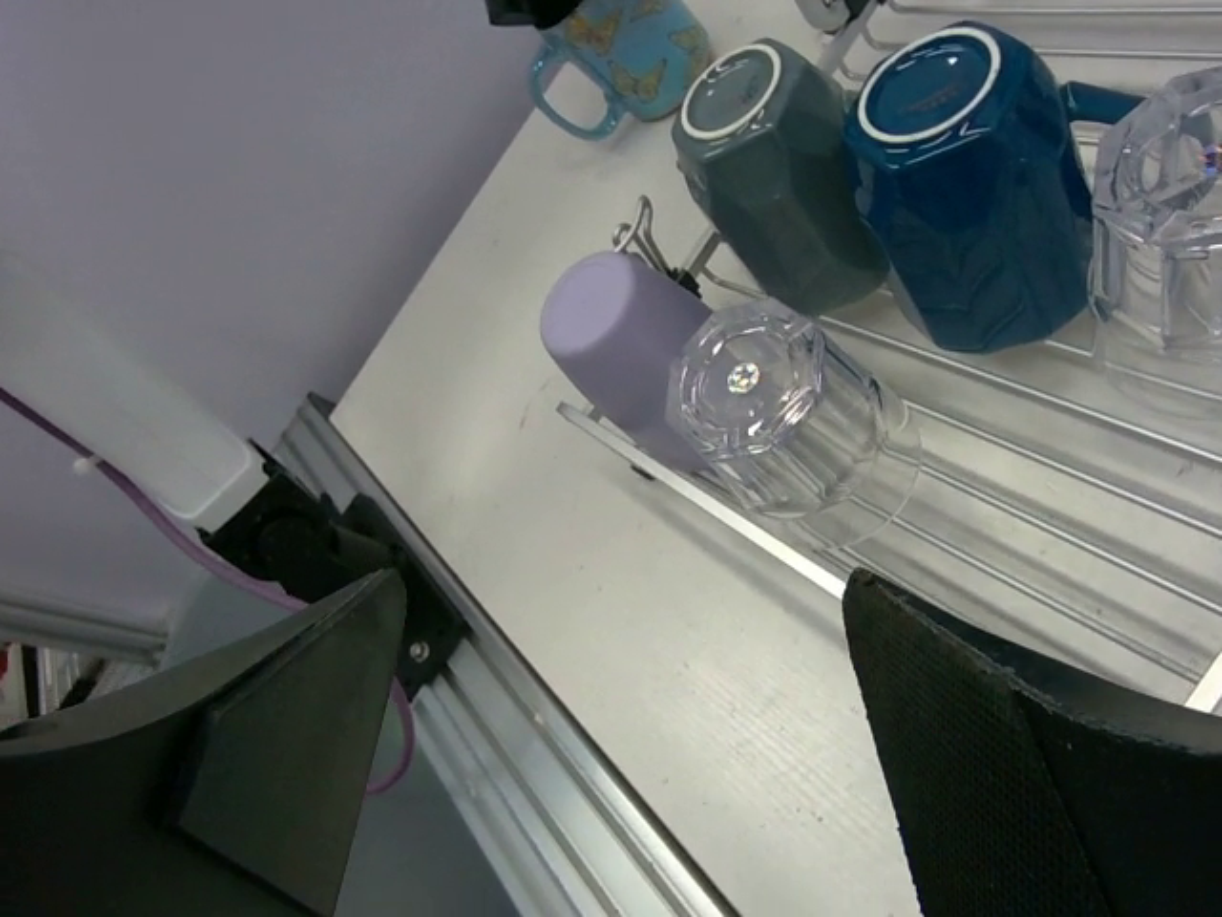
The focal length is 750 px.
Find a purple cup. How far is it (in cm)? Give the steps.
Pixel: (617, 323)
Edge pixels: (600, 409), (697, 298)
Apparent size = sqrt((697 - 600)**2 + (409 - 298)**2) = 147 px
Physical size ~ 6.6 cm
Distance = focal length * physical size / apparent size = 750 * 6.6 / 147 = 33.7 cm
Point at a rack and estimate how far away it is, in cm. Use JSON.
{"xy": [1062, 514], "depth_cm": 32.2}
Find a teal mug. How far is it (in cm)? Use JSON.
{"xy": [642, 48], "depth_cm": 53.5}
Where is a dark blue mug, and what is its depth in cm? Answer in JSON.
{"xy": [965, 167], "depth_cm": 24.1}
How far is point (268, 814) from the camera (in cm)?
9.2
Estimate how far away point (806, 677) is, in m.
0.36
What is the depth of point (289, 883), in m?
0.10
